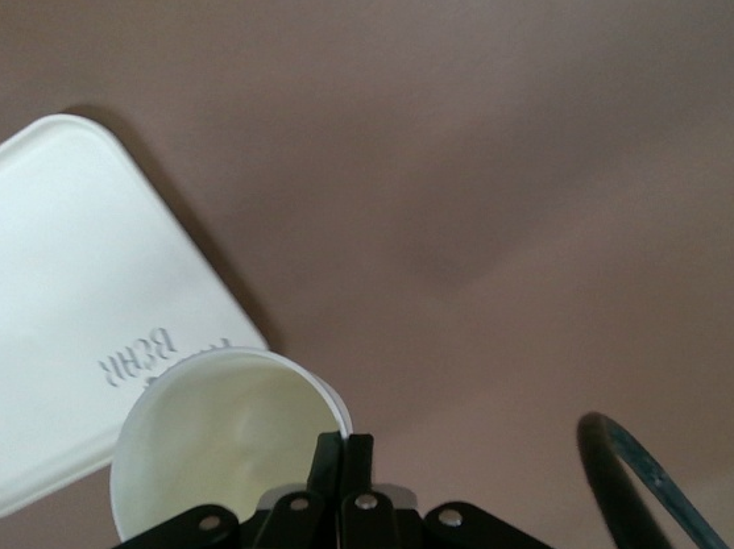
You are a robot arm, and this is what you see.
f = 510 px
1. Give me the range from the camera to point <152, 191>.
Approximately 32.1 cm.
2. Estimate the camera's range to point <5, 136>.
Approximately 31.4 cm.
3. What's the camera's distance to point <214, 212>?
Approximately 33.0 cm.
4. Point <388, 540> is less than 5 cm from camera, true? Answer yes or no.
No.
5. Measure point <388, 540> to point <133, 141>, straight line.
Approximately 29.2 cm.
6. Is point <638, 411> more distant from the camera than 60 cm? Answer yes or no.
No.
